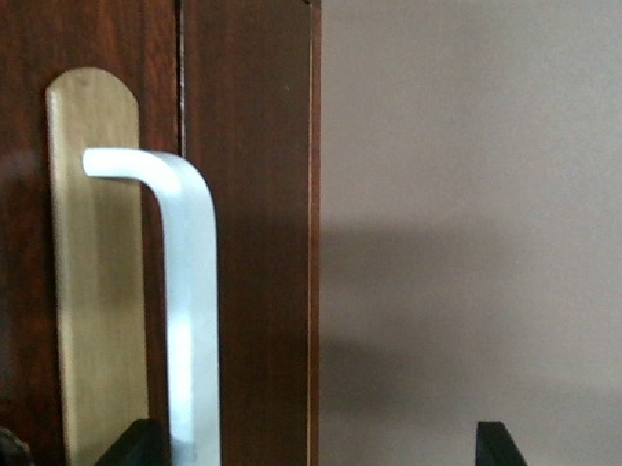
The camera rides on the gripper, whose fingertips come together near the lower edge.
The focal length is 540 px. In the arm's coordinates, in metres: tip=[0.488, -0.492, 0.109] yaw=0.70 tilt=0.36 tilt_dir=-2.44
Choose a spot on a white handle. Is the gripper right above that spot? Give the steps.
White handle: pixel (180, 193)
Going straight down, the gripper lands at: (413, 348)
Gap right in the image ≈ -0.017 m
Gap up in the image ≈ 0.079 m
Image right, in the arm's axes = (cos(yaw), sin(yaw)) = (cos(0.70), sin(0.70)) = (0.765, 0.644)
Image up, in the arm's axes = (-sin(yaw), cos(yaw)) = (-0.644, 0.765)
Move = gap right × image right + gap up × image up = -0.017 × (0.765, 0.644) + 0.079 × (-0.644, 0.765) = (-0.064, 0.049) m
Target = tip + move = (0.488, -0.492) + (-0.064, 0.049) = (0.424, -0.443) m
Length of the move = √((-0.064)² + 0.049²) = 0.081 m
Lined up (within 0.02 m)? 0.081 ≥ 0.02, so no
